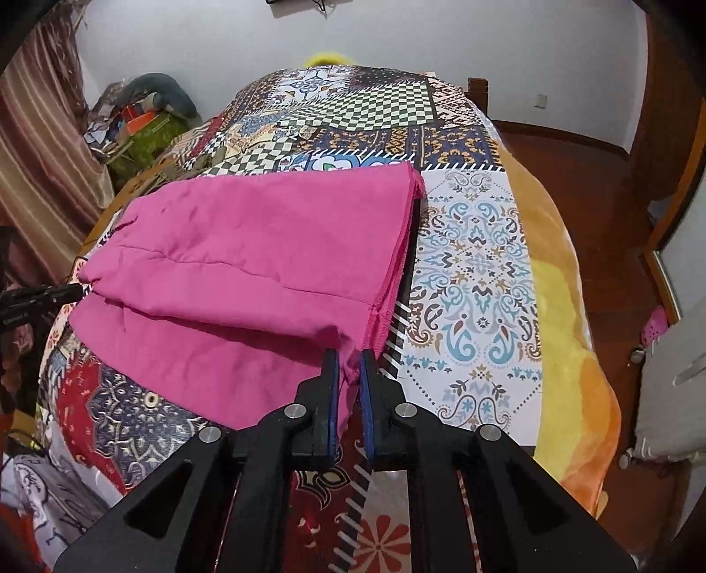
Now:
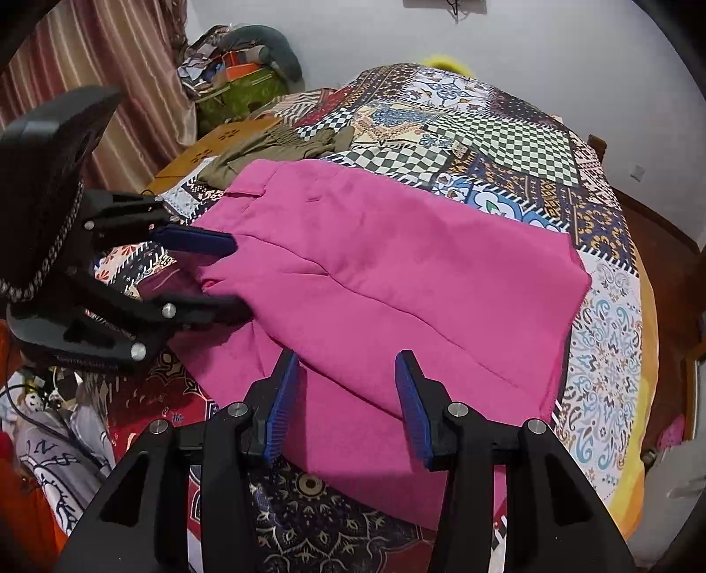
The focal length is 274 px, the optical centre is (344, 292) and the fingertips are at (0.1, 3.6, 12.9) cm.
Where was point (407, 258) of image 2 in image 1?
[227, 227]
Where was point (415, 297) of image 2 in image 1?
[228, 255]
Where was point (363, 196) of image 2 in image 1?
[197, 195]
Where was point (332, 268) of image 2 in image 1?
[167, 251]
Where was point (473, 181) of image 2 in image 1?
[311, 153]
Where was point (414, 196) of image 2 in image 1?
[235, 180]
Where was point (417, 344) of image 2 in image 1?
[225, 282]
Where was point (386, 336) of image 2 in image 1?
[203, 284]
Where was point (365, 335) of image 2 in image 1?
[184, 290]
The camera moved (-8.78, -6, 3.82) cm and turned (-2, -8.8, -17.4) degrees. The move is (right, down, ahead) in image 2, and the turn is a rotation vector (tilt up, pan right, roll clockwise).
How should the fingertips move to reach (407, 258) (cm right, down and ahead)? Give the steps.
Same point in image 1: (227, 227)
Lens distortion: too large to triangulate
Depth by eye ≈ 17.9 cm
Right of the camera = (x - centre x) × depth / focal length = (407 - 344) × 17.9 / 274 = 4.1 cm
Down from the camera = (y - centre y) × depth / focal length = (258 - 292) × 17.9 / 274 = -2.2 cm
Offset = (right, down, depth) - fingertips = (4.1, -2.2, 17.9) - (0.1, 3.6, 12.9) = (4.0, -5.8, 5.0) cm
Would closing now pinch that exact spot? no
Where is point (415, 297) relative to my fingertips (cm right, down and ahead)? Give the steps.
Same point in image 1: (228, 255)
Lens distortion: too large to triangulate
Depth by eye ≈ 16.2 cm
Right of the camera = (x - centre x) × depth / focal length = (415 - 344) × 16.2 / 274 = 4.2 cm
Down from the camera = (y - centre y) × depth / focal length = (297 - 292) × 16.2 / 274 = 0.3 cm
Offset = (right, down, depth) - fingertips = (4.2, 0.3, 16.2) - (0.1, 3.6, 12.9) = (4.1, -3.3, 3.3) cm
Would closing now pinch that exact spot? no
